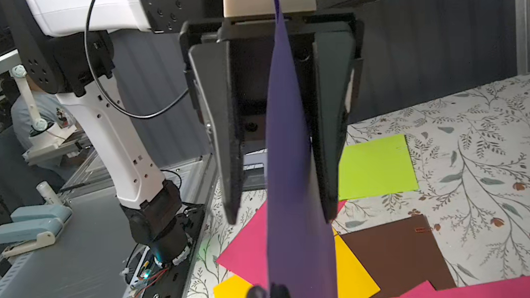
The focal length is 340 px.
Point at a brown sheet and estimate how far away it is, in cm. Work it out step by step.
Position in the image: (396, 251)
Edges: (388, 223), (407, 290)
Size in the image = sqrt((407 - 388)^2 + (290 - 223)^2) = 70 px
True size ≈ 9.6 cm
Distance = focal length * true size / size in the image = 340 * 9.6 / 70 = 46.6 cm
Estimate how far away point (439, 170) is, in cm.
56.6
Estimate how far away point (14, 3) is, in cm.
38.1
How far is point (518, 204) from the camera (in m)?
0.465
